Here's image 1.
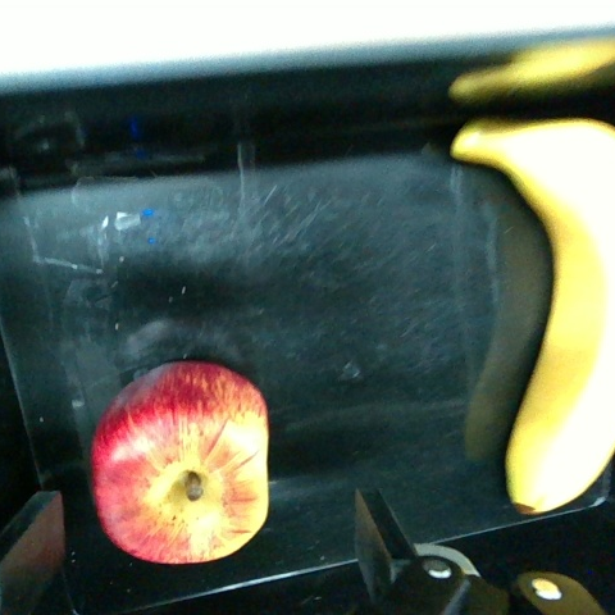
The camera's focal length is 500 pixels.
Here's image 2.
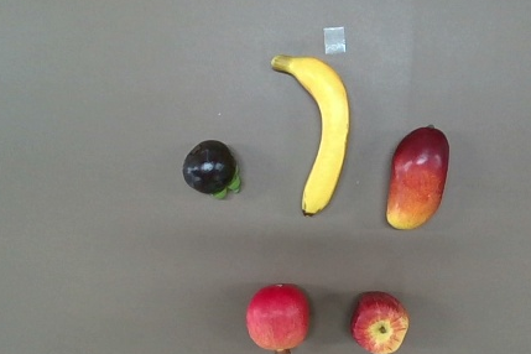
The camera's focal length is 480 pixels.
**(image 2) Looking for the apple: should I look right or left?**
right

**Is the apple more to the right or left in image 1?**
left

